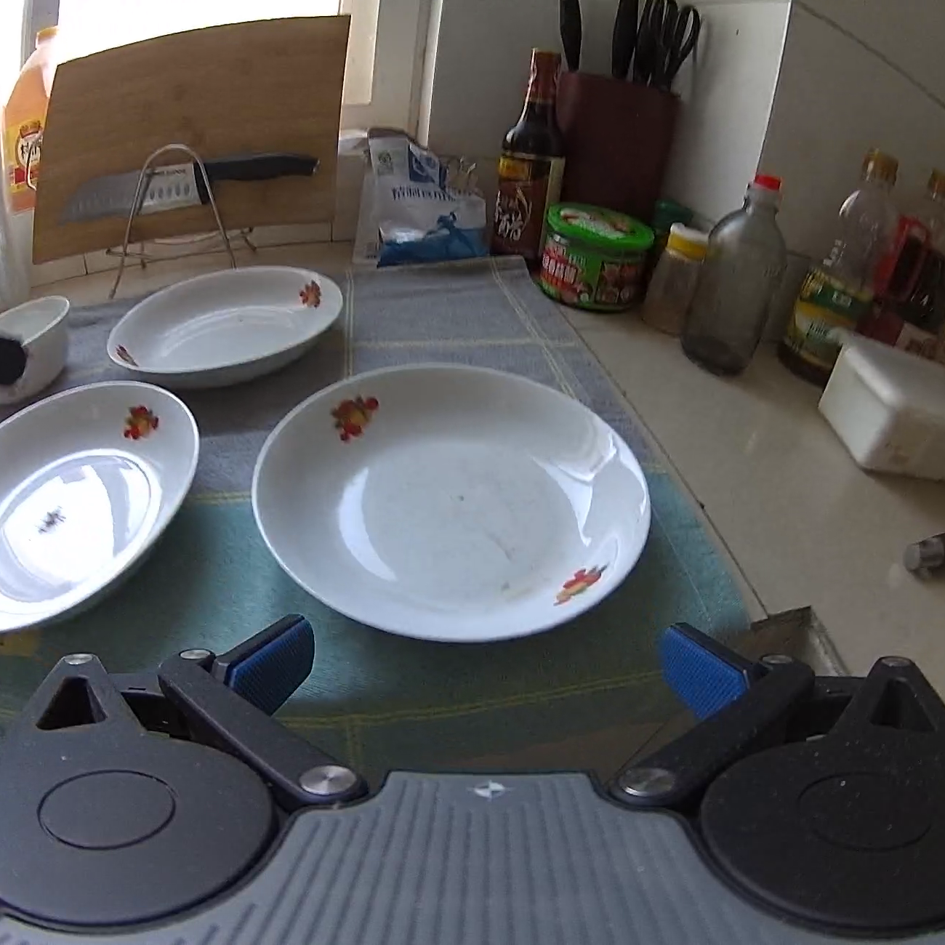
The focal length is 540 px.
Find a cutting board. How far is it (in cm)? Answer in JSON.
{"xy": [259, 86], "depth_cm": 40.1}
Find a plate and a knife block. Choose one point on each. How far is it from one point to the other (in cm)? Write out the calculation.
Plate: pixel (449, 503), depth ≈ 26.8 cm
Knife block: pixel (618, 126), depth ≈ 45.3 cm
Difference in the image plane ≈ 41.5 cm
Depth difference = 45.3 - 26.8 = 18.5 cm
Total distance = sqrt(difference in the image plane^2 + depth difference^2) = sqrt(41.5^2 + 18.5^2) = 45.4 cm
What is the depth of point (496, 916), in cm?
3.7
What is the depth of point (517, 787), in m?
0.055
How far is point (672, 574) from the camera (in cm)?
25.6
